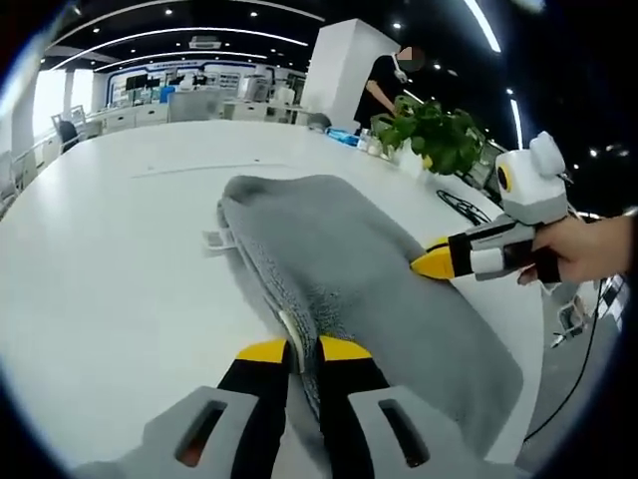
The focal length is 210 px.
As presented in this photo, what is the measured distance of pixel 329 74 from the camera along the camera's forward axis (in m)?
2.517

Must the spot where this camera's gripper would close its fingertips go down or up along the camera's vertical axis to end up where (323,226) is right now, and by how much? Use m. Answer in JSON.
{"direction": "up", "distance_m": 0.067}

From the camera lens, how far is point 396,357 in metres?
0.116

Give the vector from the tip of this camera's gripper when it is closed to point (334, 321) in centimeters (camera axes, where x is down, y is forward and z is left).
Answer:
(0.0, 0.4, -1.7)

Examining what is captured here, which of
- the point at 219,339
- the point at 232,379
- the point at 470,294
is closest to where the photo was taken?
the point at 232,379

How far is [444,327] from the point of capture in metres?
0.141

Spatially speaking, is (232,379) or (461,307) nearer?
(232,379)

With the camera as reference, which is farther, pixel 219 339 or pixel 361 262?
pixel 361 262

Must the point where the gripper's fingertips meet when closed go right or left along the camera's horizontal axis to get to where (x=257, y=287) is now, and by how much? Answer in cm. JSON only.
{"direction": "left", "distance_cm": 3.7}

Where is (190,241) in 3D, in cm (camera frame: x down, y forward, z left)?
(-0.1, 17.1, 11.0)

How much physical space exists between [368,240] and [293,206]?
0.086m

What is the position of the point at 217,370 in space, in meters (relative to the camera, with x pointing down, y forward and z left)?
(0.074, 0.097, 0.054)

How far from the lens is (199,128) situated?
56.2 centimetres

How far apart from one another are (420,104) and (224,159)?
0.616m

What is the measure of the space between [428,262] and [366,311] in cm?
9.3

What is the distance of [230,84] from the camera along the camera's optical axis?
14.902 ft

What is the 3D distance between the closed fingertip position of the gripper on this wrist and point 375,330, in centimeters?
4.7

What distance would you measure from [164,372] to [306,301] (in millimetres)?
103

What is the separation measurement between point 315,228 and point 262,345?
0.420ft

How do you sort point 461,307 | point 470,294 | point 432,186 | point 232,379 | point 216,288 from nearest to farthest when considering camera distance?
point 232,379 < point 216,288 < point 461,307 < point 470,294 < point 432,186

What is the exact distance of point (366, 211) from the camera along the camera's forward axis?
252 millimetres

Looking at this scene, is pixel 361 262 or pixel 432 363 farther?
pixel 361 262

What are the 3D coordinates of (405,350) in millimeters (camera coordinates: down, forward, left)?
(74, 121, -64)

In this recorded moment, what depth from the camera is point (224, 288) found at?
5.67 inches

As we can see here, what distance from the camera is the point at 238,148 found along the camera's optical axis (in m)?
0.423

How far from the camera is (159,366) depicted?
85 millimetres

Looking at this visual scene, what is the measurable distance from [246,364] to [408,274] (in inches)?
6.47
